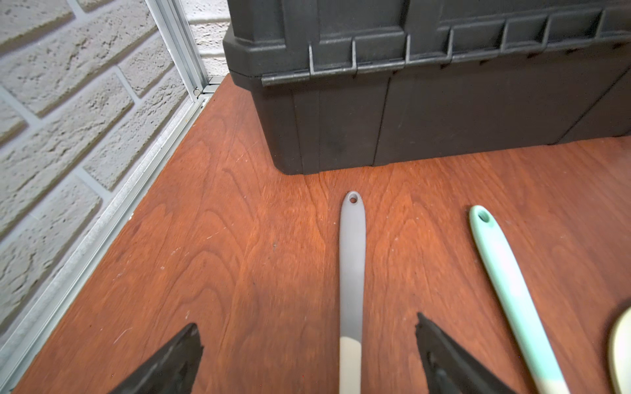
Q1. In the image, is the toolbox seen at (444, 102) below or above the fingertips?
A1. above

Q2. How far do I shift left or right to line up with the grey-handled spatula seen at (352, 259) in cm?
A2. right by 3.1

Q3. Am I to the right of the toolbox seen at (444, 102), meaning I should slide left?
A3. no

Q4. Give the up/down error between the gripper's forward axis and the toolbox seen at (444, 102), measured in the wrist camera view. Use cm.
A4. up by 7.7

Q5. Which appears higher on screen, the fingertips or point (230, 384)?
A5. the fingertips

